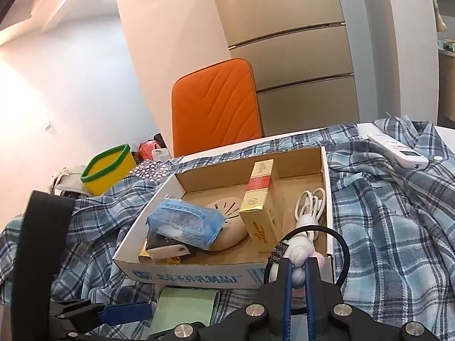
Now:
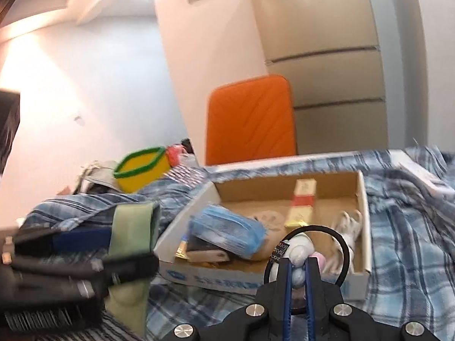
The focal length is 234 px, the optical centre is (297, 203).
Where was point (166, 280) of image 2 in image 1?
[134, 280]
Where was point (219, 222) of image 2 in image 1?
[174, 214]
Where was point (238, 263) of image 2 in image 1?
[201, 255]
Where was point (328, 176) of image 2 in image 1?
[288, 154]
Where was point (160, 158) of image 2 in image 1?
[125, 156]
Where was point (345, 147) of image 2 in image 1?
[314, 125]
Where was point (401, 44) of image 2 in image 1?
[368, 20]
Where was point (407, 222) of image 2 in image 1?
[376, 196]
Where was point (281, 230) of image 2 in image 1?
[239, 216]
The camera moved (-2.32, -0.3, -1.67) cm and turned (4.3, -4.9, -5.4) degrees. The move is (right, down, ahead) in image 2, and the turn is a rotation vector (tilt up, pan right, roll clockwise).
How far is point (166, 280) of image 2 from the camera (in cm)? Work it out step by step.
Same point in image 1: (134, 280)
Lens distortion: too large to triangulate
Depth ~ 24.3 cm
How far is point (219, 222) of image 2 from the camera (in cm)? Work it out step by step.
Same point in image 1: (174, 214)
Lens distortion: too large to triangulate
Depth ~ 23.4 cm
